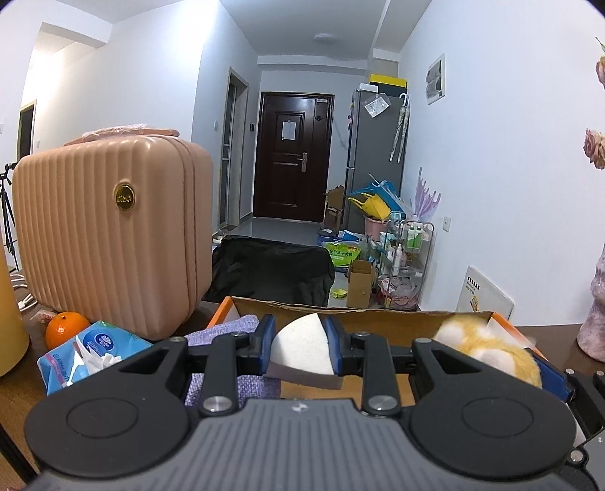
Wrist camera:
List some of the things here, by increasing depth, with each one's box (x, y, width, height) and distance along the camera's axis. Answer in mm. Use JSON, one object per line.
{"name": "pink suitcase", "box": [13, 135, 200, 205], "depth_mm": 244}
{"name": "cardboard box", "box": [208, 297, 325, 110], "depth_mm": 301}
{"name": "white router box", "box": [456, 266, 58, 54], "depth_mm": 1100}
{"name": "cardboard box", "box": [346, 260, 30, 49], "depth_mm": 1961}
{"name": "gray refrigerator", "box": [342, 90, 63, 143], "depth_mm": 2589}

